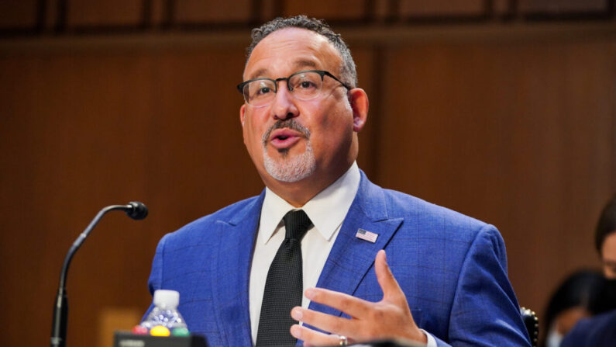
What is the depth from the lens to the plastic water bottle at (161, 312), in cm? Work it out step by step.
Edges: (139, 324), (186, 324)
Real size across the line of sight ≈ 6.1 cm
Apparent size = 186 − 139 = 47 px
Focal length ≈ 3300 px
Distance = focal length × real size / apparent size = 3300 × 6.1 / 47 = 428.3 cm
